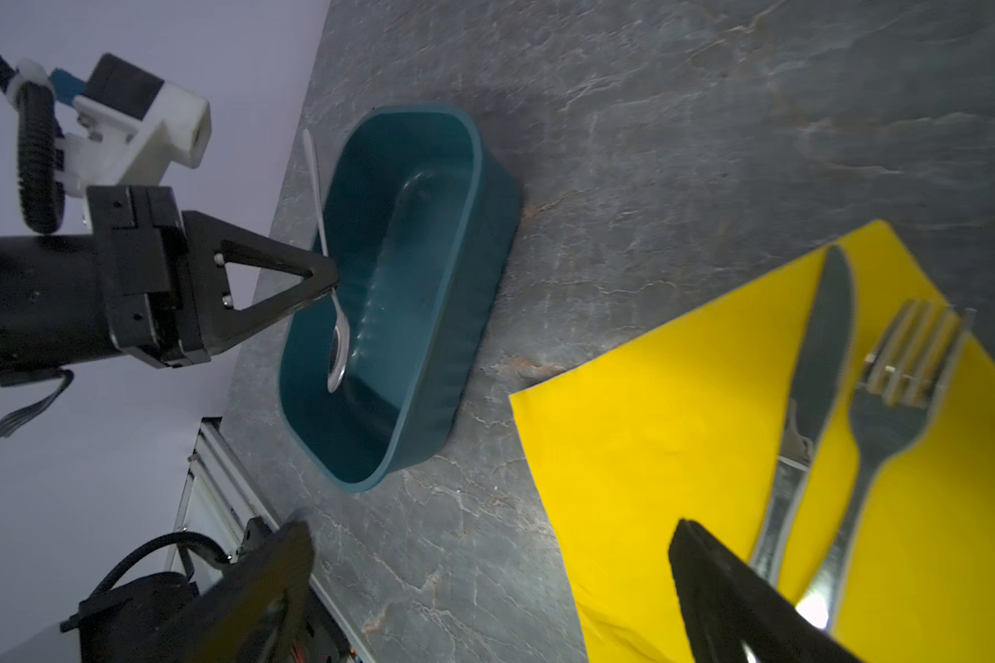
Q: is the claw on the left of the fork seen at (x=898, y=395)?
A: yes
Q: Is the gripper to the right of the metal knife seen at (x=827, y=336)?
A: no
